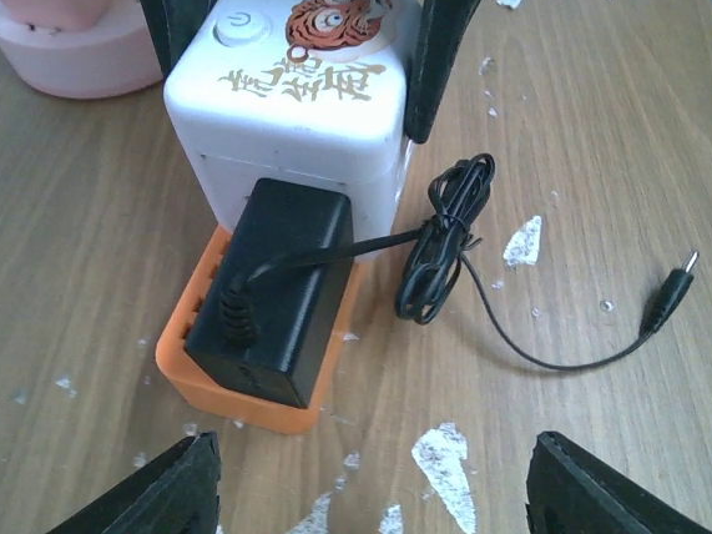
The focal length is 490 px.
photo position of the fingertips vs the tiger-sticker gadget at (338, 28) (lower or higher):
Lower
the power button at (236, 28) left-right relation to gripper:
Left
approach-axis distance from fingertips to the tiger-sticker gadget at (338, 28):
6.6 cm
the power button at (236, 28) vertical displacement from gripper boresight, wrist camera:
Up 7.8 cm
